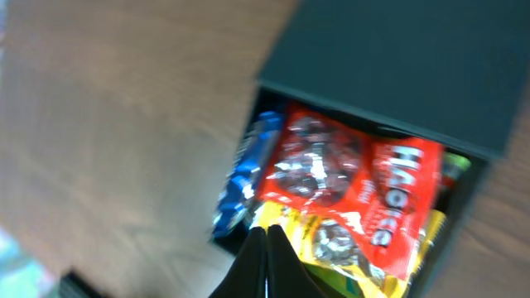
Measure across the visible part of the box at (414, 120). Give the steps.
Real size ≈ 19.5 cm
Edge pixels: (276, 45), (491, 162)
Size in pixels = √((491 - 276)² + (162 - 45)²) = 245 px
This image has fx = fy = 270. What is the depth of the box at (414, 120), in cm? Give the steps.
Distance = focal length × real size / size in pixels = 270 × 19.5 / 245 = 21.5 cm
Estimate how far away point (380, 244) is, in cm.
21.4
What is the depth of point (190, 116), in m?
0.392
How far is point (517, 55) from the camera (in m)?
0.197
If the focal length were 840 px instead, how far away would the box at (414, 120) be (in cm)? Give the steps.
Distance = focal length × real size / size in pixels = 840 × 19.5 / 245 = 66.9 cm
